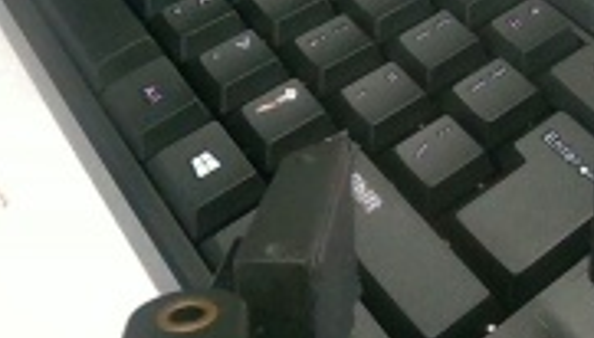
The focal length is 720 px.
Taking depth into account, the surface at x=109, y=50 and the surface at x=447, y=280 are 9.5 centimetres apart.
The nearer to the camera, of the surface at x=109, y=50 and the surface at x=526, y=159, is the surface at x=526, y=159.
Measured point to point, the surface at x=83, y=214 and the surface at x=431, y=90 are 8.2 centimetres apart.
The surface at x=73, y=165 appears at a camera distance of 17.7 centimetres.
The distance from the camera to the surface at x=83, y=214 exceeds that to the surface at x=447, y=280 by 4.4 centimetres.
